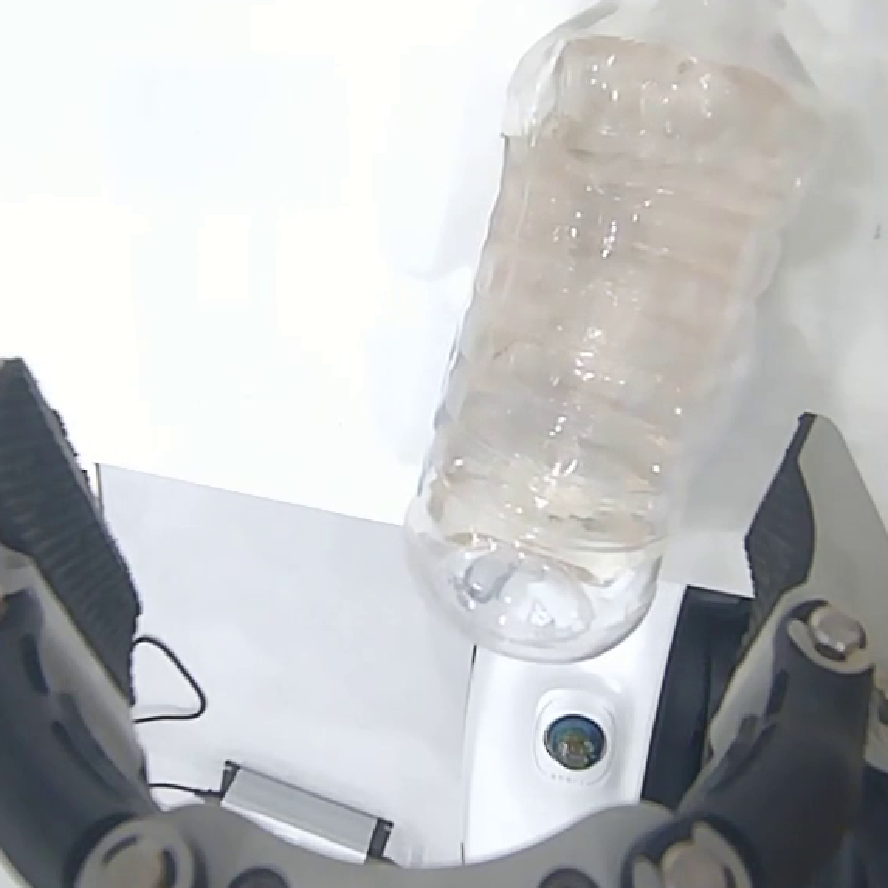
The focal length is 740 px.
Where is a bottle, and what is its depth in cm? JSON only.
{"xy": [659, 129], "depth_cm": 13.9}
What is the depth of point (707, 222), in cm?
14.5
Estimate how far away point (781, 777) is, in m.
0.069
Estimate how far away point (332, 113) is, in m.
0.205
